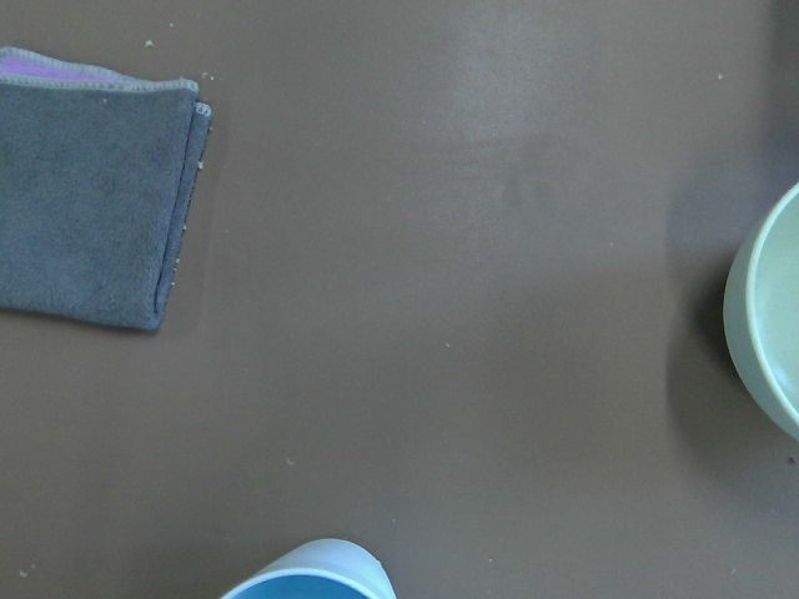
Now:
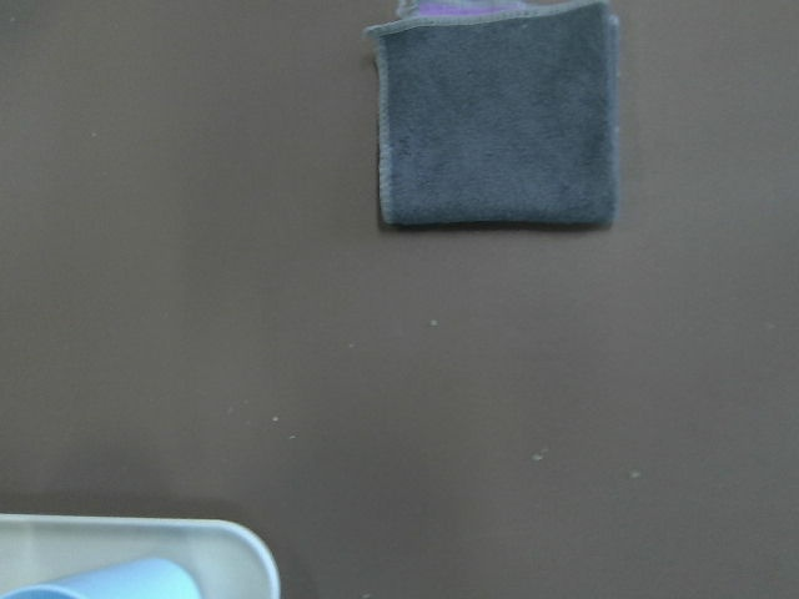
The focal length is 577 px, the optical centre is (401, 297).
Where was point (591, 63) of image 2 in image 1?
[161, 153]
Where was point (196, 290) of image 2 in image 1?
out of view
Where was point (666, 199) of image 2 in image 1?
[216, 310]
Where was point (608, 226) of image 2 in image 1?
[153, 333]
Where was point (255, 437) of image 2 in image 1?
out of view
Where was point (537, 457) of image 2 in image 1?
[20, 572]
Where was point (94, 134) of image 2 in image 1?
out of view
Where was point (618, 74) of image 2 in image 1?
[202, 167]
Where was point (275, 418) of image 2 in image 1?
out of view
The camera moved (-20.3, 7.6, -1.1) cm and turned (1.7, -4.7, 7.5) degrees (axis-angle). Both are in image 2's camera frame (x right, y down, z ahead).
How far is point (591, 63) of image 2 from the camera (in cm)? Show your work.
Match in image 1: (161, 153)
Lens distortion: small
With the camera's turn undone = (161, 153) rotated by (-1.7, 4.7, -7.5) degrees = (201, 203)
Disparity in x = 201 − 591 = -390 px
Pixels from centre = 201 − 401 = -200 px
Depth = (focal length × move right − pixels from centre × move ahead) / disparity = (577 × (-20.3) − (-200) × (-1.1)) / (-390) = (-11713.1 − 220) / (-390) = -11933.1 / (-390) = 30.6 cm
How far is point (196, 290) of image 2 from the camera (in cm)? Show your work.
Match in image 1: out of view, so can't triangulate
Depth ≈ 31.9 cm
